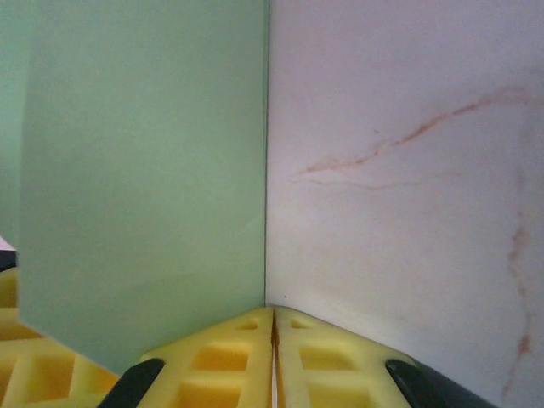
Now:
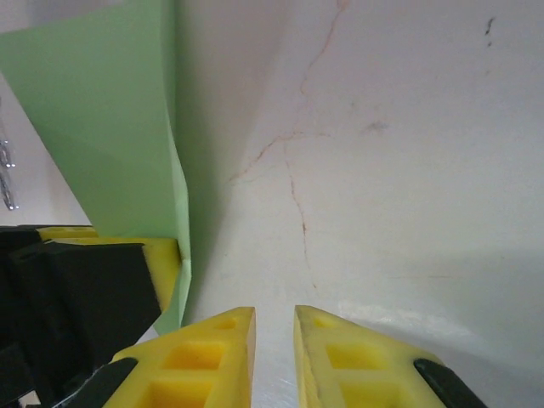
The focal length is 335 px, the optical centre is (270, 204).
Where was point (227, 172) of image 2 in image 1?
[305, 150]
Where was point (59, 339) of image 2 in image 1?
out of view
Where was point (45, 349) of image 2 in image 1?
out of view
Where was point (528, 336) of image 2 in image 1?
out of view
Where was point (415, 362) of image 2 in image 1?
on the gripper
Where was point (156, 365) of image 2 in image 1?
on the gripper
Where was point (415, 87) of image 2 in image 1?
out of view
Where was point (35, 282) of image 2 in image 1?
out of view
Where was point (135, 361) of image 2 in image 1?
on the gripper
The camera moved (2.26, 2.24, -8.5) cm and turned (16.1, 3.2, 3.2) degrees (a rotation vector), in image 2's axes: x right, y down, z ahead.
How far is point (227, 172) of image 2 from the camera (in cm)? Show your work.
Match in image 1: (305, 150)
Lens distortion: small
Without the rotation = (305, 150) rotated by (-16.1, -3.2, -3.2) degrees = (286, 243)
Parallax in y = 243 - 172 = 71 px
Pixels from centre = 243 - 204 = 39 px
Depth = (focal length * move down - pixels from centre * move ahead) / parallax = (335 * 2.24 - 39 * (-8.5)) / 71 = (750.4 - (-331.5)) / 71 = 1081.9 / 71 = 15.2 cm
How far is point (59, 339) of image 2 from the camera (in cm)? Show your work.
Match in image 1: out of view, so can't triangulate
Depth by eye: about 12.9 cm
